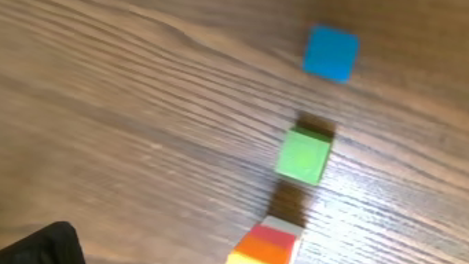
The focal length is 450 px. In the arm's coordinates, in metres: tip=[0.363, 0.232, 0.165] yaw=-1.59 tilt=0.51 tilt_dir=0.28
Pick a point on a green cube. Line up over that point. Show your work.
Green cube: at (304, 153)
Where the gripper would land: (341, 157)
Gap right in the picture ≈ -0.019 m
Gap up in the picture ≈ 0.005 m
Picture right, in the arm's axes = (cos(yaw), sin(yaw)) = (cos(-1.59), sin(-1.59)) = (-0.019, -1.000)
Picture up, in the arm's axes = (-sin(yaw), cos(yaw)) = (1.000, -0.019)
Move = gap right × picture right + gap up × picture up = -0.019 × (-0.019, -1.000) + 0.005 × (1.000, -0.019) = (0.005, 0.019) m
Target = tip + move = (0.363, 0.232) + (0.005, 0.019) = (0.368, 0.251) m
Distance to move = √(0.005² + 0.019²) = 0.01965 m
Lined up before the move (within 0.02 m)? 0.01965 < 0.02, so yes
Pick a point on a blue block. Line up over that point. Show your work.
Blue block: at (332, 48)
Where the gripper would land: (341, 157)
Gap right in the picture ≈ -0.005 m
Gap up in the picture ≈ 0.063 m
Picture right, in the arm's axes = (cos(yaw), sin(yaw)) = (cos(-1.59), sin(-1.59)) = (-0.019, -1.000)
Picture up, in the arm's axes = (-sin(yaw), cos(yaw)) = (1.000, -0.019)
Move = gap right × picture right + gap up × picture up = -0.005 × (-0.019, -1.000) + 0.063 × (1.000, -0.019) = (0.063, 0.004) m
Target = tip + move = (0.363, 0.232) + (0.063, 0.004) = (0.426, 0.236) m
Distance to move = √(0.063² + 0.004²) = 0.063 m
Lined up before the move (within 0.02 m)? 0.063 ≥ 0.02, so no
